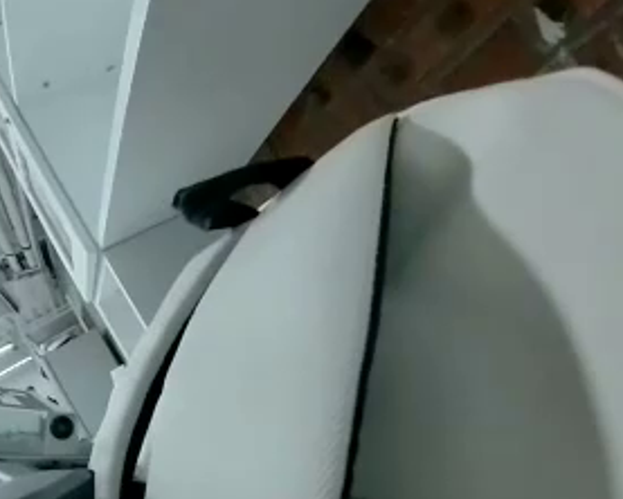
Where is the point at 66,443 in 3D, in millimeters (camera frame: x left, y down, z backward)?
(159, 135, -166)

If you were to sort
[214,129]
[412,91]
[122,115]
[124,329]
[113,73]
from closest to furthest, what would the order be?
1. [122,115]
2. [214,129]
3. [412,91]
4. [113,73]
5. [124,329]

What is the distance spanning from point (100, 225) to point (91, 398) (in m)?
2.444

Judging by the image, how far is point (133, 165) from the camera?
30.2cm

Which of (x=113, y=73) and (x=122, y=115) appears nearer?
(x=122, y=115)

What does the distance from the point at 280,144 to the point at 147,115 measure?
31.2cm

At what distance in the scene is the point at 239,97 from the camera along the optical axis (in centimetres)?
33.7

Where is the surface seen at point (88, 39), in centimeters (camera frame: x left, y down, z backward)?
(32.2, -36.8, -44.7)

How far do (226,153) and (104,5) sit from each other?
322mm

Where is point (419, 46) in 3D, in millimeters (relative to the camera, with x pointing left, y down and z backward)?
(-129, -218, -379)

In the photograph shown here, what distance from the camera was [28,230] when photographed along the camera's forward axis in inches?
83.83

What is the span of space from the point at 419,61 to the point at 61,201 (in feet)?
1.640

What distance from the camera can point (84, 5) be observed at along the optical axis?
391mm

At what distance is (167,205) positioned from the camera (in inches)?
18.04

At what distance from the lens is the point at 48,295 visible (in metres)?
3.189

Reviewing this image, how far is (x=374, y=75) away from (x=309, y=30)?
133 millimetres

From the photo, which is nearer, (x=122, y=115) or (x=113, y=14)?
(x=122, y=115)

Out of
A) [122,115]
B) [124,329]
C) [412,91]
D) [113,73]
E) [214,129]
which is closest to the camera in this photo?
[122,115]

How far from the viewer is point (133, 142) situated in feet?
0.888

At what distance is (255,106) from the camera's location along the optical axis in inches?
14.86

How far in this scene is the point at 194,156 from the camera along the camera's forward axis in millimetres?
384

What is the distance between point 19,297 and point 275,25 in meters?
4.219

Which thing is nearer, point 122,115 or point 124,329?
point 122,115
